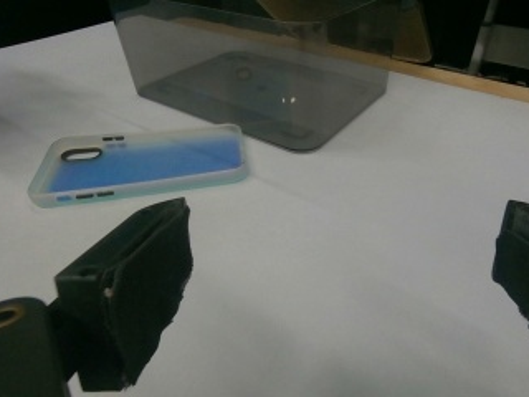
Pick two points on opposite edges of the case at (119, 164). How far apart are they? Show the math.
Physical size ≈ 15.4 cm
Opposite edges: (36, 175), (244, 148)
Size in the image = sqrt((244 - 36)^2 + (175 - 148)^2) = 210 px
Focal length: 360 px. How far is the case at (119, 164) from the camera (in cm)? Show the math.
Distance from the camera = focal length * physical size / size in the image = 360 * 15.4 / 210 = 26.4 cm
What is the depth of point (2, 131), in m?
0.32
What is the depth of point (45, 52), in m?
0.48
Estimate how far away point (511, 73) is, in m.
1.52
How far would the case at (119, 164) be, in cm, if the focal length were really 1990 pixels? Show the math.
Distance from the camera = focal length * physical size / size in the image = 1990 * 15.4 / 210 = 145.9 cm
